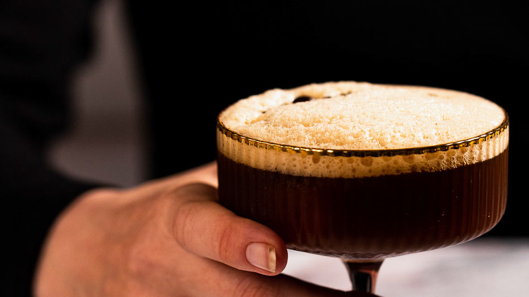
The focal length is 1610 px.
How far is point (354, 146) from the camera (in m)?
0.573
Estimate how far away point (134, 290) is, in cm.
69.6
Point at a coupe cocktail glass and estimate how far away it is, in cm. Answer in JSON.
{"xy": [364, 238], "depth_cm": 58.3}
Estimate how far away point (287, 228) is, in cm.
59.3
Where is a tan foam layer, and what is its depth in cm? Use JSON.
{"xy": [360, 130], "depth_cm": 58.0}
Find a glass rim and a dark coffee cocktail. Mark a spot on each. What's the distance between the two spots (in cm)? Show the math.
Glass rim: pixel (356, 150), depth ≈ 57.0 cm
Dark coffee cocktail: pixel (364, 166), depth ≈ 57.1 cm
Offset across the image ≈ 0.7 cm
Depth offset = 57.1 − 57.0 = 0.1 cm
Distance = √(offset across the image² + depth offset²) = √(0.7² + 0.1²) = 0.7 cm
